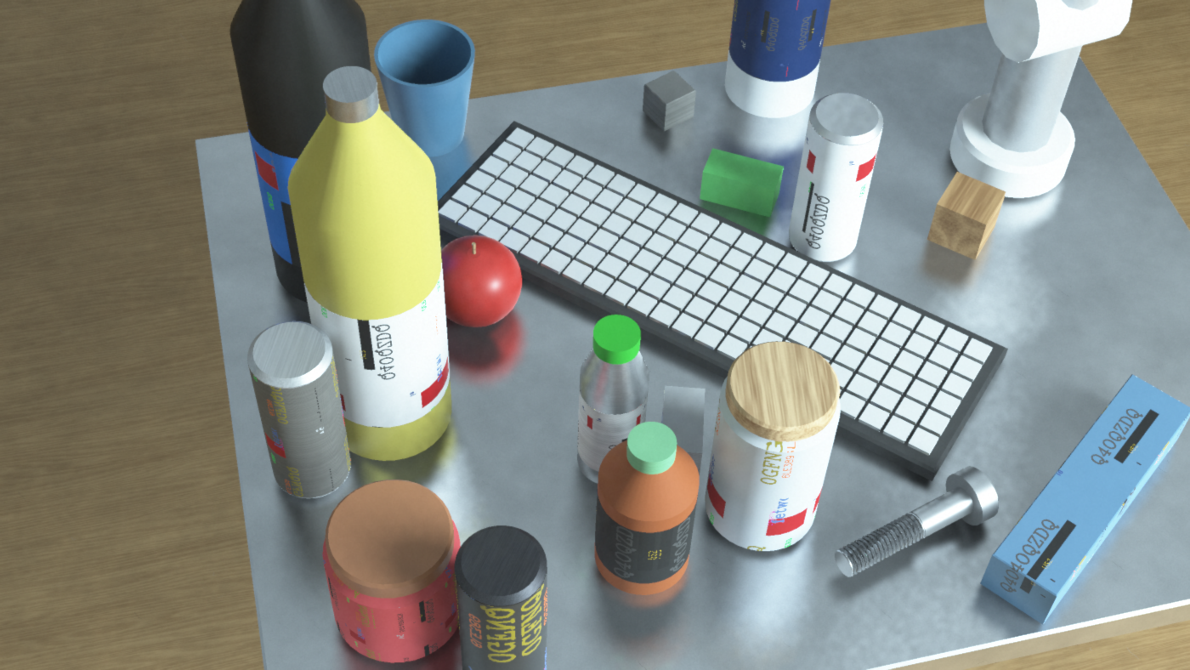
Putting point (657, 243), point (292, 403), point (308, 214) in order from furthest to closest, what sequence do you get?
point (657, 243) > point (292, 403) > point (308, 214)

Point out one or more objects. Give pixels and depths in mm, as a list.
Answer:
- box [1085, 499]: 1075 mm

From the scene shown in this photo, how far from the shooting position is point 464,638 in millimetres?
965

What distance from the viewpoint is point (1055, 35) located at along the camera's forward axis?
1168mm

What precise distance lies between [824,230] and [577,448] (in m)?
0.261

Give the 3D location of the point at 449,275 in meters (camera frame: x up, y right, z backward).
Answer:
(0.043, -0.104, -1.160)

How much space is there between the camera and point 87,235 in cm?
207.1

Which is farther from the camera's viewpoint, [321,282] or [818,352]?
[818,352]

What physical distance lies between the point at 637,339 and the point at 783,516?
15.2cm

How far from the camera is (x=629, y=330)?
40.29 inches

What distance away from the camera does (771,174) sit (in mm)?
1265

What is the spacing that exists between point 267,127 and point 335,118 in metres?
0.176

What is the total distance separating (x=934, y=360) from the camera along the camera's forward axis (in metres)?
1.172

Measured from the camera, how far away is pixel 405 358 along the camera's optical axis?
1043 mm

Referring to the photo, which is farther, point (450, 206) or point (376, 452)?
point (450, 206)

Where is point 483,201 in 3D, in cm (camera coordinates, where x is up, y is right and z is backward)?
(10.3, -8.7, -125.8)

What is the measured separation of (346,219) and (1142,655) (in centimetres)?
115.7

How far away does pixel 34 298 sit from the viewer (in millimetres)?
2003
